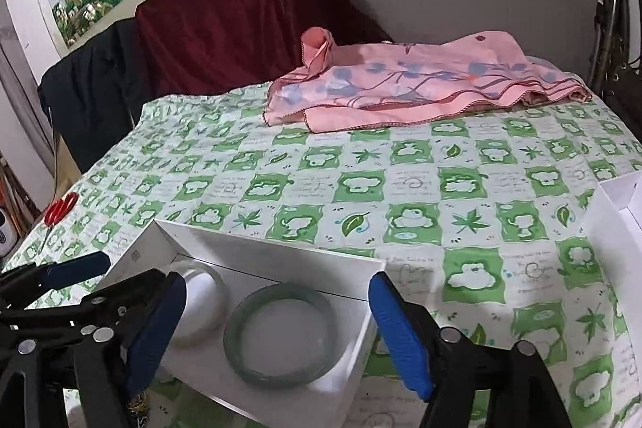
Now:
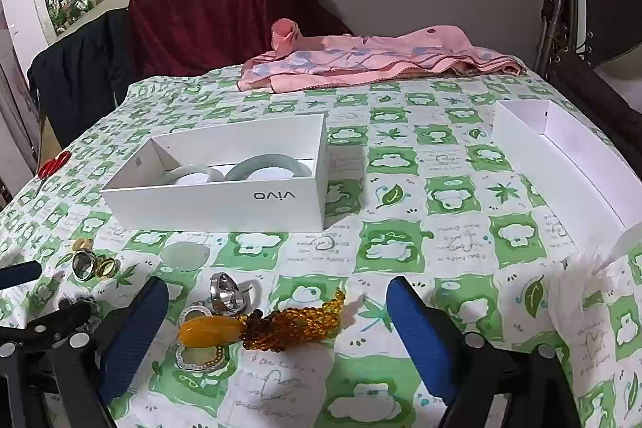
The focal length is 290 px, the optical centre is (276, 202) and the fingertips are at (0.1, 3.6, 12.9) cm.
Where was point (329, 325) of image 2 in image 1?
out of view
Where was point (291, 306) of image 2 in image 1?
out of view
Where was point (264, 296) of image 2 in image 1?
out of view
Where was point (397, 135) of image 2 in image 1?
[477, 225]
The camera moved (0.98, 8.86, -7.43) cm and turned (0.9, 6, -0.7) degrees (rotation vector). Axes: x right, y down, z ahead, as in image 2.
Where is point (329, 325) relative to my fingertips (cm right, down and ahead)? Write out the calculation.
Same point in image 1: out of view, so can't triangulate
Depth by eye: about 13.3 cm
Right of the camera: about 2.6 cm
Down from the camera: about 6.1 cm
Offset = (right, down, depth) - fingertips = (2.6, 6.1, 13.3) - (0.1, 3.6, 12.9) = (2.5, 2.5, 0.4) cm
Between the fingers? no
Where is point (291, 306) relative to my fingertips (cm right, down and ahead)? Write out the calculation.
Same point in image 1: out of view, so can't triangulate
Depth by eye: about 15.5 cm
Right of the camera: about 0.8 cm
Down from the camera: about 5.8 cm
Offset = (right, down, depth) - fingertips = (0.8, 5.8, 15.5) - (0.1, 3.6, 12.9) = (0.7, 2.2, 2.6) cm
Between the fingers? no
